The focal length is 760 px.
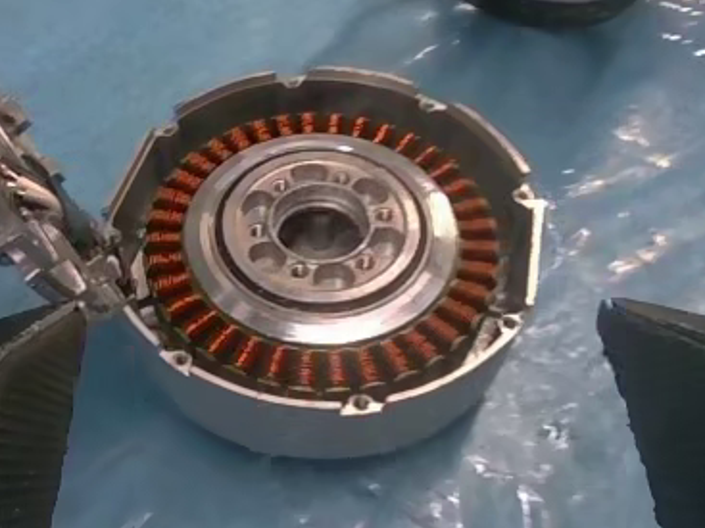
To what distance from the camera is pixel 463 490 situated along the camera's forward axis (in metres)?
0.159

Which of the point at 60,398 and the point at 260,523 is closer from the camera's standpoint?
the point at 60,398

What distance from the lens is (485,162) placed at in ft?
0.584

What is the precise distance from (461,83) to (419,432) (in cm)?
12.9

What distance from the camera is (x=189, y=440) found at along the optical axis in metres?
0.162

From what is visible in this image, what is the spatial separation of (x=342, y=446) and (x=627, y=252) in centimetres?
9.9

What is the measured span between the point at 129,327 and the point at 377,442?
0.053 metres

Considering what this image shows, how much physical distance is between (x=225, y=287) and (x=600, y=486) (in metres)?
0.087

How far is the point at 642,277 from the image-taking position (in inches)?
7.83

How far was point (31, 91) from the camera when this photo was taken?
0.753ft

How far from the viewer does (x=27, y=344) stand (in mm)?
81

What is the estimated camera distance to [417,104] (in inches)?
7.20

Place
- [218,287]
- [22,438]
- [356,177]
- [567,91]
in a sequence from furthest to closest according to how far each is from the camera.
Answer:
[567,91], [356,177], [218,287], [22,438]

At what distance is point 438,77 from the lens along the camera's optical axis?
245 millimetres

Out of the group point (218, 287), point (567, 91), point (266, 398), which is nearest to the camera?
point (266, 398)

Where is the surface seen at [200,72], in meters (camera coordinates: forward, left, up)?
(0.241, 0.049, 0.062)

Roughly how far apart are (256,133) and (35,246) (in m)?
0.090

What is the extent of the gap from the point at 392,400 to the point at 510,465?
0.135ft

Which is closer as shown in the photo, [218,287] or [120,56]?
[218,287]

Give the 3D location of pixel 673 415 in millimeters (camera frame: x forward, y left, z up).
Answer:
(89, -36, -17)

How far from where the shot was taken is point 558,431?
17.0cm

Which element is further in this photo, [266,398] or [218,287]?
[218,287]

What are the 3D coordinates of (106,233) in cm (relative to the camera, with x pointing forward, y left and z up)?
(15.6, 5.2, 0.7)
